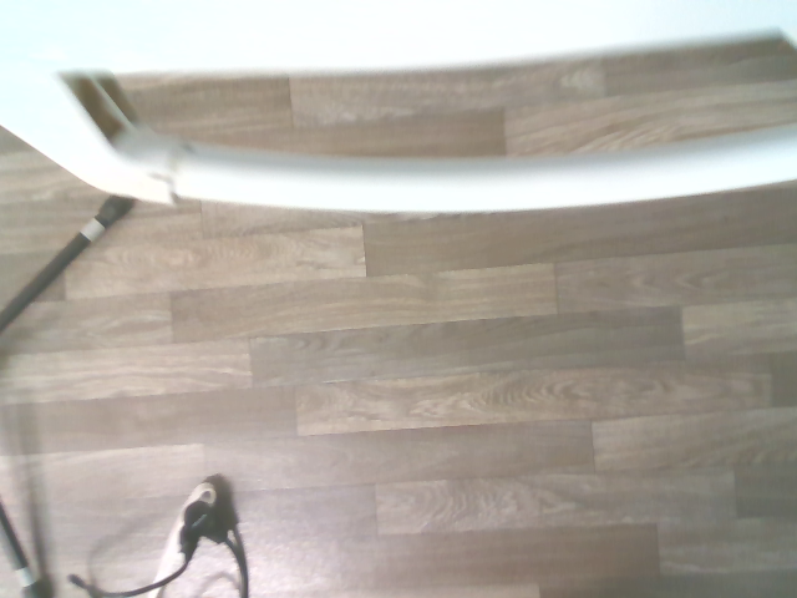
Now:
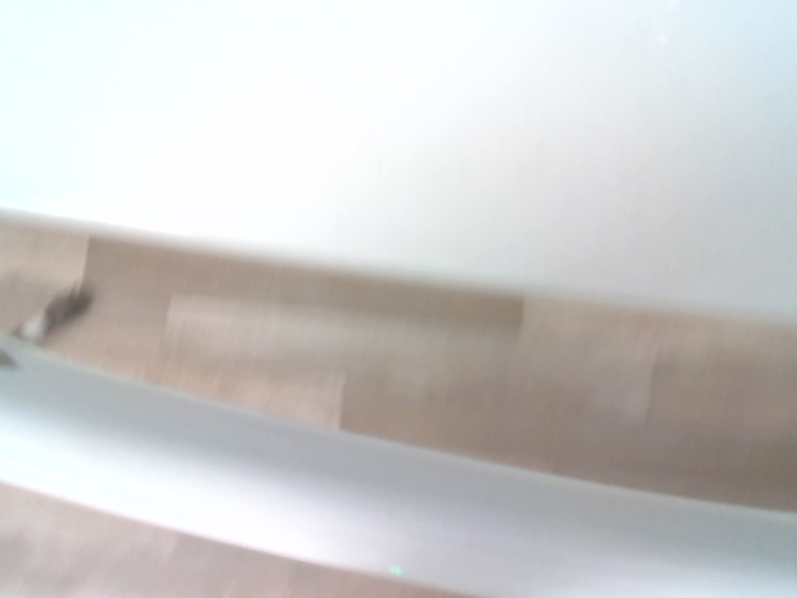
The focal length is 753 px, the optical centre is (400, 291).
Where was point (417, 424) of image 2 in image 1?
[429, 263]
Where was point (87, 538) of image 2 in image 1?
[180, 402]
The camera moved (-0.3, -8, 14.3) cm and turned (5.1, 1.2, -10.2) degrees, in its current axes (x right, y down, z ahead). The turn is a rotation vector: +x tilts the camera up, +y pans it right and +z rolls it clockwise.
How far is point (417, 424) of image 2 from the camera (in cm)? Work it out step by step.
In image 1: (429, 263)
Lens distortion: small
With the camera's turn undone = (429, 263) rotated by (-5.1, -1.2, 10.2) degrees = (412, 334)
Parallax in y = 334 - 424 = -90 px
Pixels from centre = 334 - 291 = 43 px
Depth = (focal length · move down - pixels from centre · move ahead) / parallax = (753 · (-8) - 43 · 14.3) / (-90) = (-6024 - 614.9) / (-90) = -6638.9 / (-90) = 73.8 cm
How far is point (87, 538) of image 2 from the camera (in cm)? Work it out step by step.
In image 1: (180, 402)
Lens distortion: small
With the camera's turn undone = (180, 402) rotated by (-5.1, -1.2, 10.2) degrees = (137, 429)
Parallax in y = 429 - 538 = -109 px
Pixels from centre = 429 - 291 = 138 px
Depth = (focal length · move down - pixels from centre · move ahead) / parallax = (753 · (-8) - 138 · 14.3) / (-109) = (-6024 - 1973.4) / (-109) = -7997.4 / (-109) = 73.4 cm
